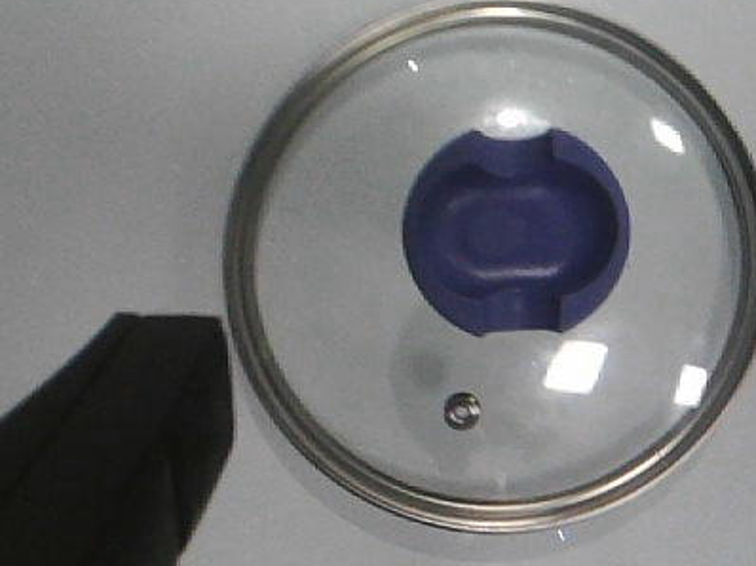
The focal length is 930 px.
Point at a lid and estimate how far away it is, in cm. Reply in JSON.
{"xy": [498, 234], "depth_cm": 25.4}
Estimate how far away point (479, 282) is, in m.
0.249
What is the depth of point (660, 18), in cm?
32.5
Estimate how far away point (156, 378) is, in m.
0.092
